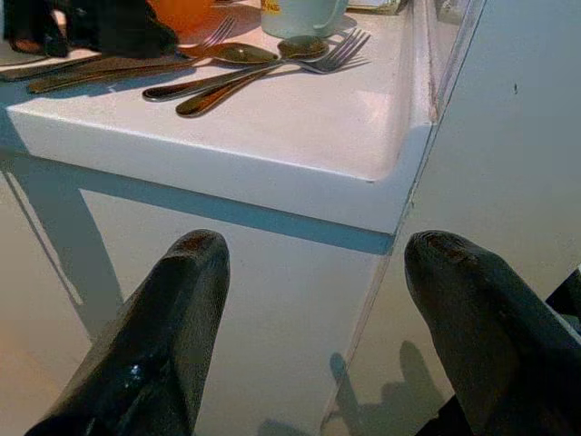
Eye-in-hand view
Operator: Please tell me the depth of the spot at 102,263 as seen from the camera. Answer in metres.
Robot: 0.349 m
Operator: Please tell me the depth of the spot at 349,119 as seen from the camera. Answer in metres.
Robot: 0.238 m
Operator: Please tell me the depth of the spot at 243,169 as seen from the camera. Answer in metres.
Robot: 0.208 m
Operator: Please tell me the depth of the spot at 388,270 as seen from the camera. Answer in metres.
Robot: 0.235 m
Operator: Please tell me the depth of the spot at 135,142 as seen from the camera. Answer in metres.
Robot: 0.218 m
